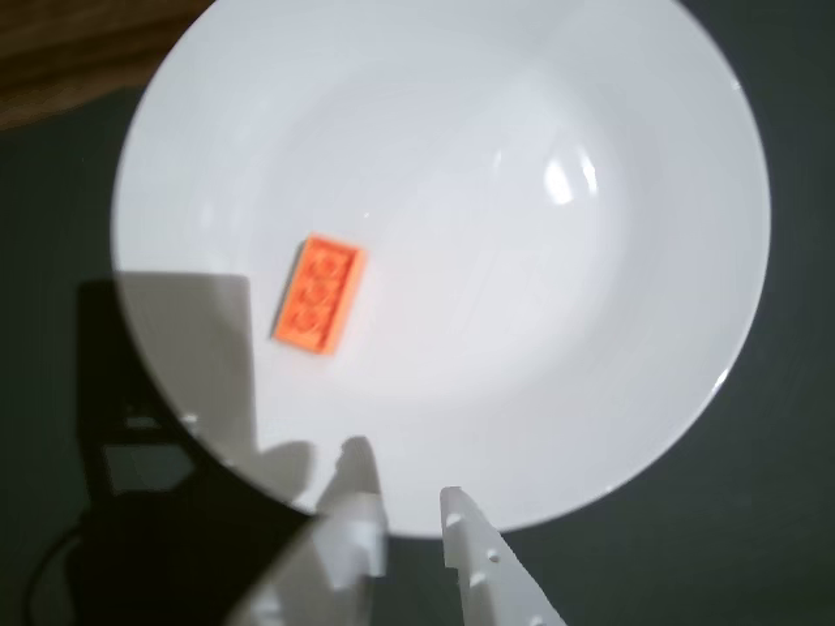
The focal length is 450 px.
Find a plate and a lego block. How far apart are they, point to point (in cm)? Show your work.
Plate: pixel (540, 166), depth ≈ 14.0 cm
Lego block: pixel (329, 270), depth ≈ 13.3 cm
Gap across the image ≈ 7.3 cm
Depth gap = 14.0 - 13.3 = 0.7 cm
Straight-line distance = sqrt(gap across the image^2 + depth gap^2) = sqrt(7.3^2 + 0.7^2) = 7.3 cm
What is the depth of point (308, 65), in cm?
14.0
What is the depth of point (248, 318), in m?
0.132
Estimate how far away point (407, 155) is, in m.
0.144
